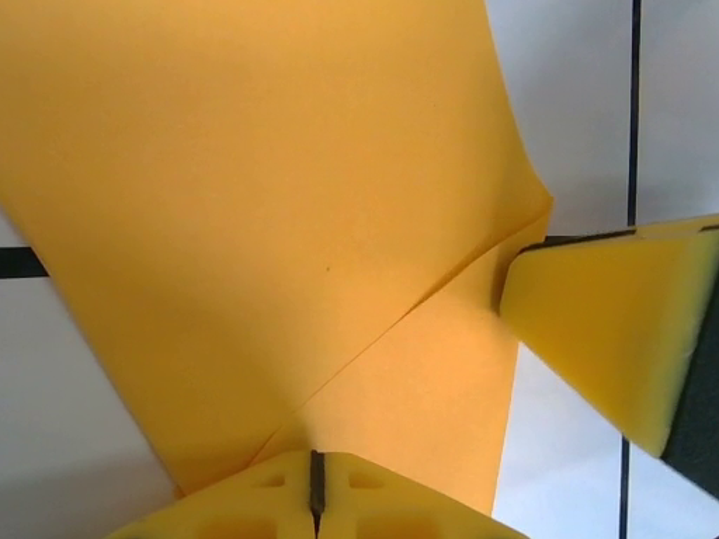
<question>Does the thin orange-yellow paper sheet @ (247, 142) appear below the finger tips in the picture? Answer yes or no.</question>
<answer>No.</answer>
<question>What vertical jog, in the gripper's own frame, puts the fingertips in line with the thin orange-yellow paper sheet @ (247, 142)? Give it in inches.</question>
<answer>Just 2.1 inches up.</answer>
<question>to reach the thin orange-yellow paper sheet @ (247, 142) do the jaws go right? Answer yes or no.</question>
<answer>no</answer>
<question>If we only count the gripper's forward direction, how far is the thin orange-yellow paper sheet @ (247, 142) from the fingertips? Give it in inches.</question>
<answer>0.8 inches along the approach axis.</answer>
